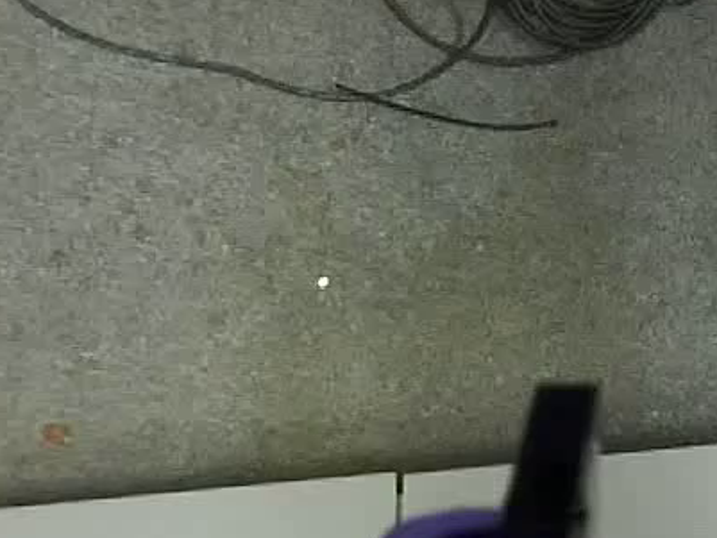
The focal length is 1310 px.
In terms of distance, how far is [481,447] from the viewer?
126.9 cm

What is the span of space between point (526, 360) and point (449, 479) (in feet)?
0.61

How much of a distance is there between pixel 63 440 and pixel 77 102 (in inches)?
11.62

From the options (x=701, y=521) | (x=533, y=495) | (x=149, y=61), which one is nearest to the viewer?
(x=533, y=495)

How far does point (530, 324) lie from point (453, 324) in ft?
0.25

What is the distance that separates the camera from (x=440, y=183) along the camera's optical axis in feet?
4.06

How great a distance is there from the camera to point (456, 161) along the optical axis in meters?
1.24

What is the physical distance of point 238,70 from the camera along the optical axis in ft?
3.92

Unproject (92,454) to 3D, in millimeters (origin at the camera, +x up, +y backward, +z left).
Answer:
(-166, -1244, 227)

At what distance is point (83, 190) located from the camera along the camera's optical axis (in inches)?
47.51

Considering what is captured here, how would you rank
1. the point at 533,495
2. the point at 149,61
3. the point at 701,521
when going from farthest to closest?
the point at 149,61, the point at 701,521, the point at 533,495

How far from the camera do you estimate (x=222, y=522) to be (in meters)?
1.08

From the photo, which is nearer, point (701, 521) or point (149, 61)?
point (701, 521)

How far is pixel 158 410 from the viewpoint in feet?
4.06

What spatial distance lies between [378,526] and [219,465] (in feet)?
0.84

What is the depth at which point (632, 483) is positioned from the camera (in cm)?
109.2

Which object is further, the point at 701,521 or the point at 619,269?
the point at 619,269

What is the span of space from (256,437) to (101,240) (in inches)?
8.58

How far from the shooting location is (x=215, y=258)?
121.7 cm

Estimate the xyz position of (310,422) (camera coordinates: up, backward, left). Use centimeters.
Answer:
(-14.2, -124.2, 4.1)

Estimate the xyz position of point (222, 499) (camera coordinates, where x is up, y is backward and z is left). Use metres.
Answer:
(-0.191, -1.132, 0.107)

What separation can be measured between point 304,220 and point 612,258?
29.4 cm
